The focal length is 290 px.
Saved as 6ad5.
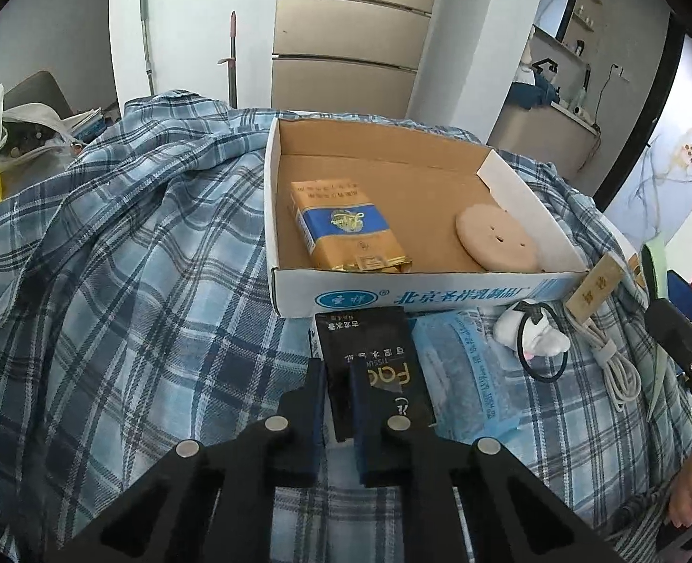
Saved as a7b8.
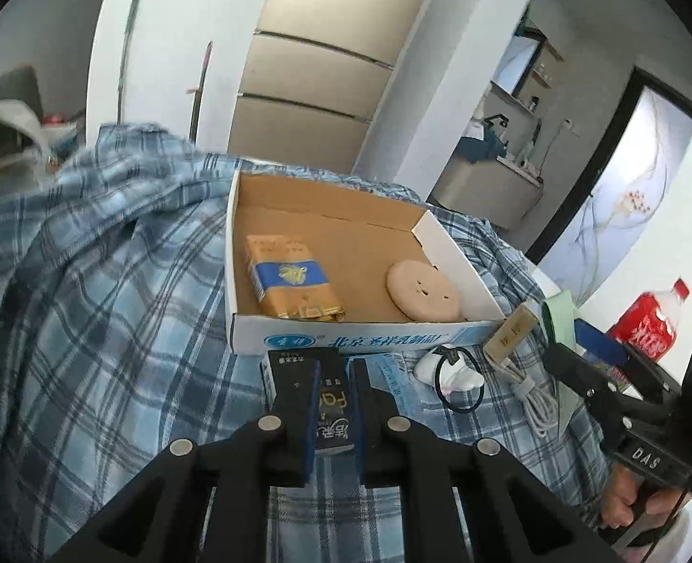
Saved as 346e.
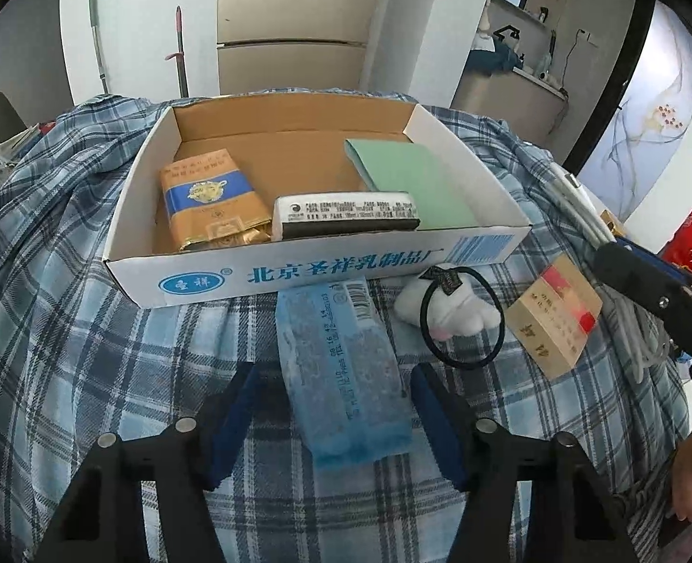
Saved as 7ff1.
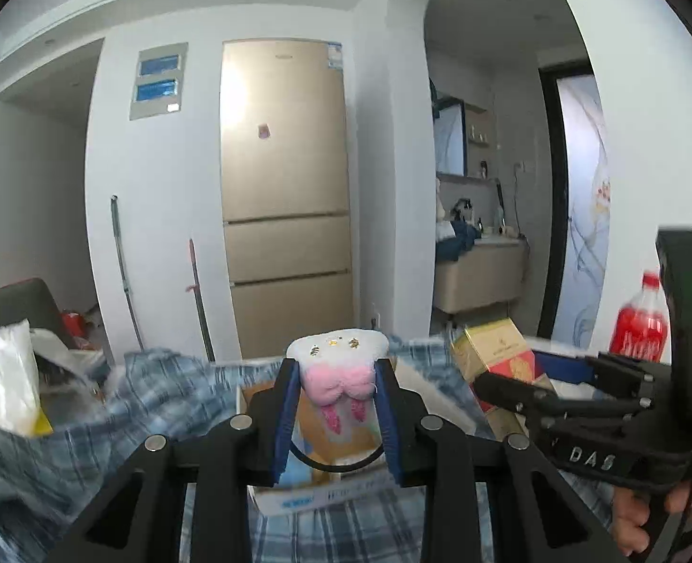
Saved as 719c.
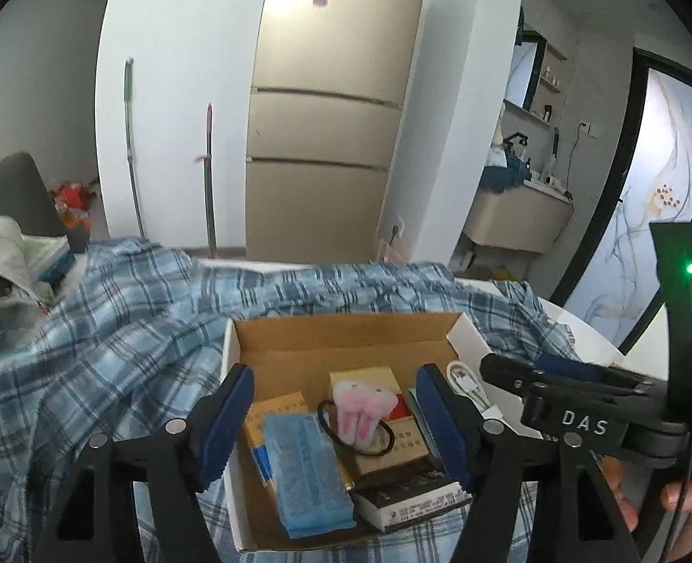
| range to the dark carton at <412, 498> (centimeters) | 13 |
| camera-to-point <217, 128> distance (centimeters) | 120 |
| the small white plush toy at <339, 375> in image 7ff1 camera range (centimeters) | 11 |
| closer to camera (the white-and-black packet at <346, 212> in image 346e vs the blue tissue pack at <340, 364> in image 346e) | blue tissue pack |
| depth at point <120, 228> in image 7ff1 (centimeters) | 128 |
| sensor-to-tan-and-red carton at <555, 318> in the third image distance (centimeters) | 14 |
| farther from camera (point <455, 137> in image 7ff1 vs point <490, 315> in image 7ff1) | point <490, 315> in image 7ff1 |
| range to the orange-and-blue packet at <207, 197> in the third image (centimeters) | 15 |
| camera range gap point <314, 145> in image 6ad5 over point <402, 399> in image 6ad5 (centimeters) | 14 |
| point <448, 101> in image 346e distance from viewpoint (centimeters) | 112 |
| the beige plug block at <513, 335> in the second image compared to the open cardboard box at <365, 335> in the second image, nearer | open cardboard box |
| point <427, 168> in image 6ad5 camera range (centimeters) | 29 |
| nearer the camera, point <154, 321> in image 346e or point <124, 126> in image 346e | point <154, 321> in image 346e |
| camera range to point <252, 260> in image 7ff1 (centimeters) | 112 |
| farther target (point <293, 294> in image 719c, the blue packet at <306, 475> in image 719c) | point <293, 294> in image 719c |
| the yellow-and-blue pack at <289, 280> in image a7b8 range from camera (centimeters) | 21 |
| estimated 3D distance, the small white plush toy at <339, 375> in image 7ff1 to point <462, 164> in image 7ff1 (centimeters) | 218 |
